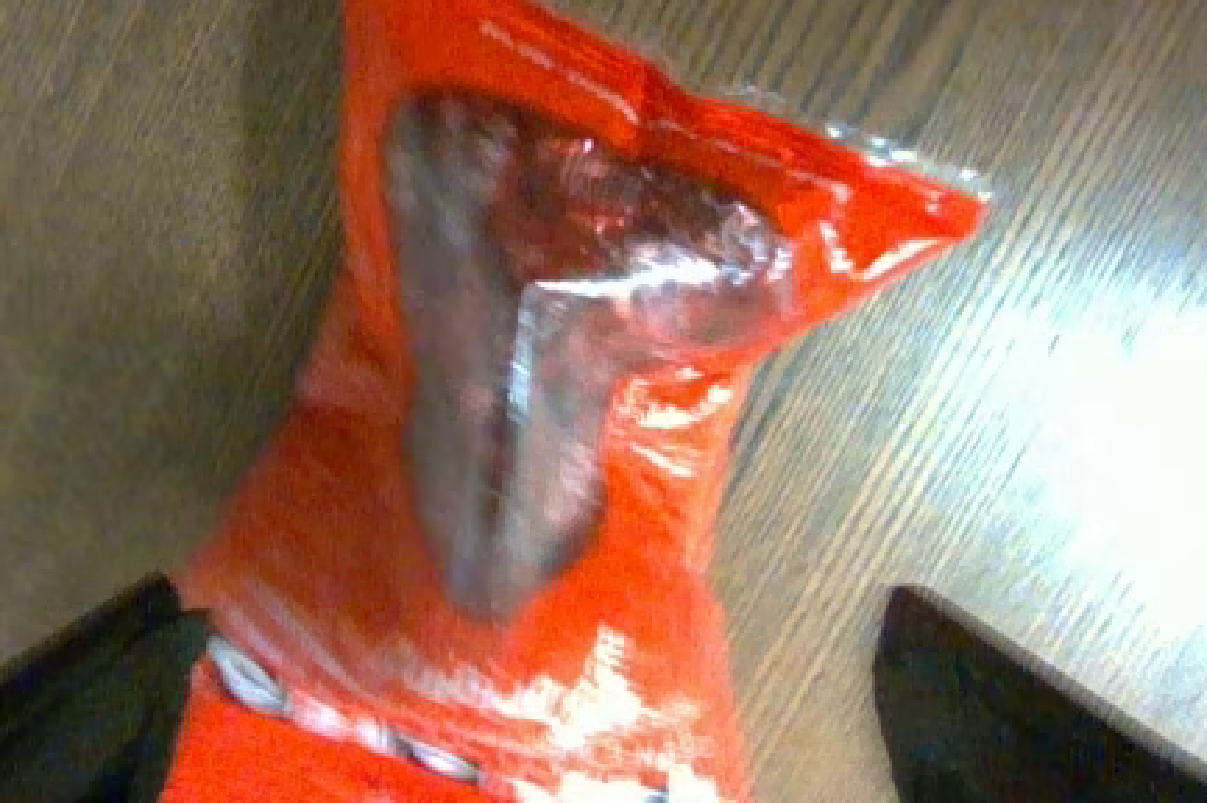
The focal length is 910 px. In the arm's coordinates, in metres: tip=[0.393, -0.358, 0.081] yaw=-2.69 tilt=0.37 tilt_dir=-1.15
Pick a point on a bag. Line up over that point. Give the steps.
Bag: at (606, 230)
Spot straight below the gripper: (523, 504)
Error right in the picture ≈ 0.012 m
Error up in the picture ≈ 0.043 m
Picture right, in the arm's axes = (cos(yaw), sin(yaw)) = (cos(-2.69), sin(-2.69)) = (-0.900, -0.436)
Picture up, in the arm's axes = (-sin(yaw), cos(yaw)) = (0.436, -0.900)
Move = error right × picture right + error up × picture up = 0.012 × (-0.900, -0.436) + 0.043 × (0.436, -0.900) = (0.008, -0.044) m
Goal = tip + move = (0.393, -0.358) + (0.008, -0.044) = (0.401, -0.402) m
Distance to move = √(0.008² + (-0.044)²) = 0.045 m
Lined up before the move (within 0.02 m)? 0.045 ≥ 0.02, so no
